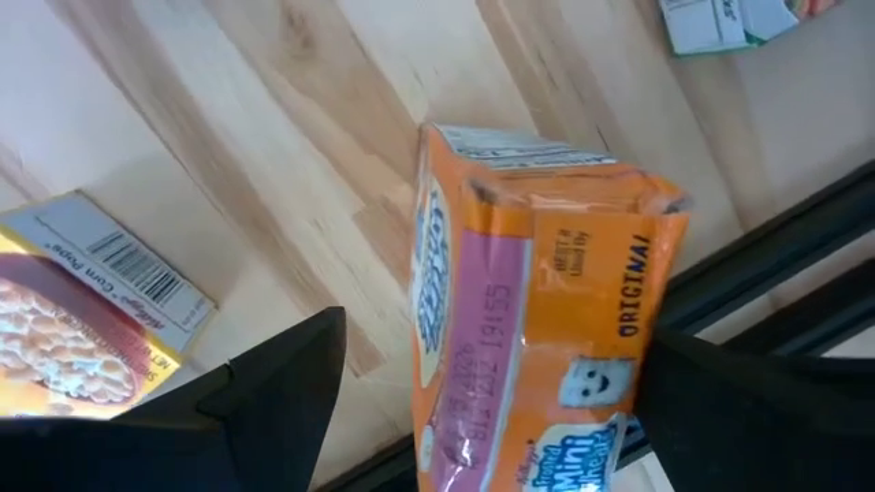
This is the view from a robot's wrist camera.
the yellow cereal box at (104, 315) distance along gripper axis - 0.033 m.
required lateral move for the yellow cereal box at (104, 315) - Left.
